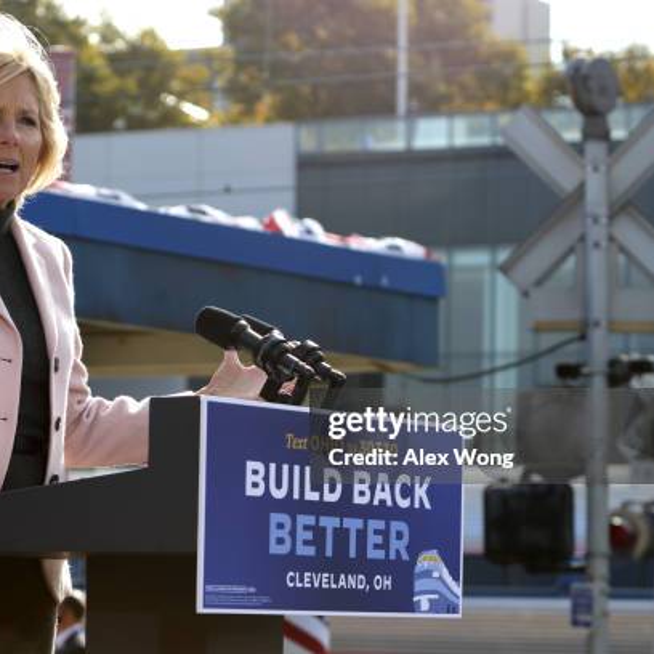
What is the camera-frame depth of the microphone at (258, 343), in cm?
390.6
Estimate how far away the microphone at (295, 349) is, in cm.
380.9
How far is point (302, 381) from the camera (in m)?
3.80
